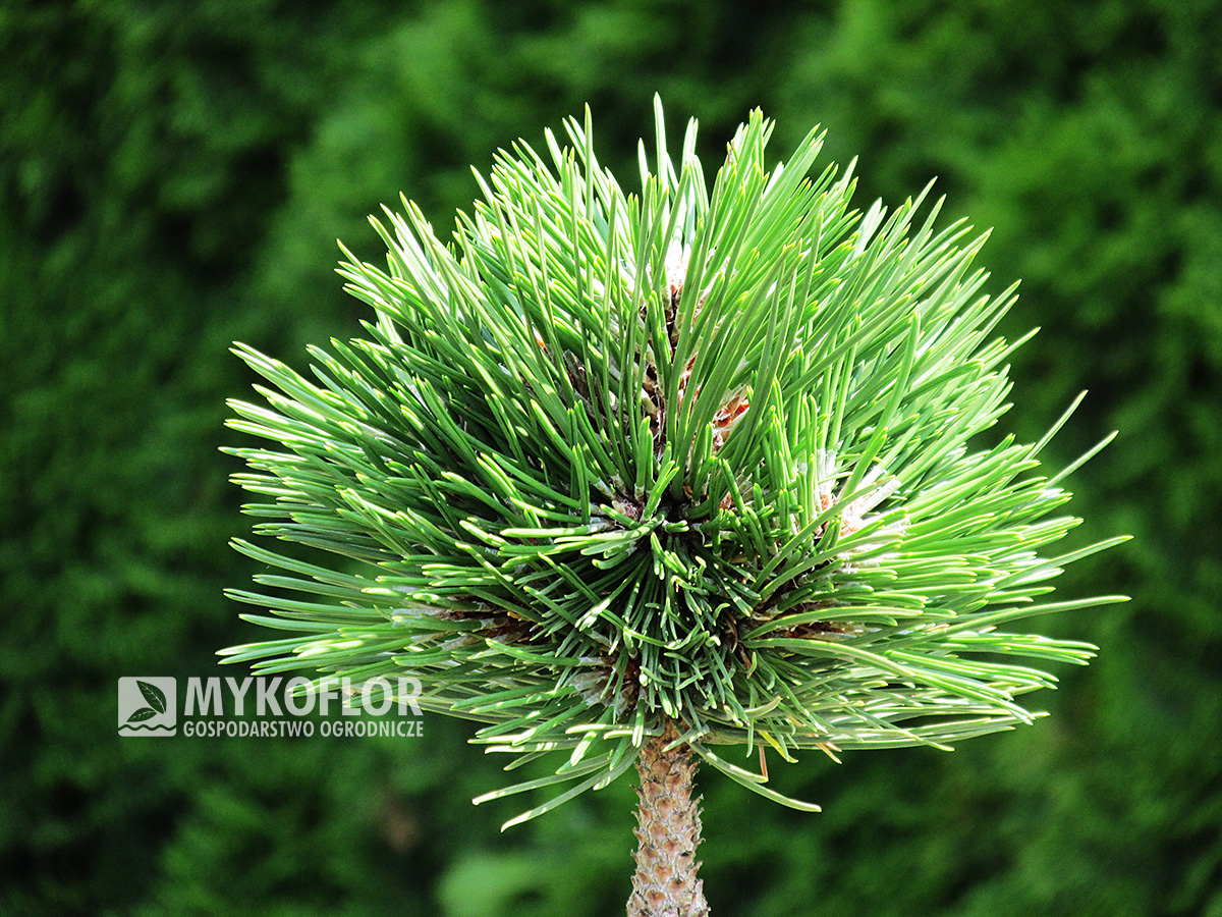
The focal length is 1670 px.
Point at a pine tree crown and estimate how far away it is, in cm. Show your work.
Position in the image: (662, 473)
Endpoints: (234, 448), (1114, 540)
Size in pixels = √((1114 - 234)² + (540 - 448)²) = 885 px
Real size ≈ 20.0 cm
Depth = focal length · real size / size in pixels = 1670 · 20.0 / 885 = 37.7 cm
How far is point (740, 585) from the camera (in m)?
0.37
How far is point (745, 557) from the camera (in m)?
0.38
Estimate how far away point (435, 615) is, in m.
0.38
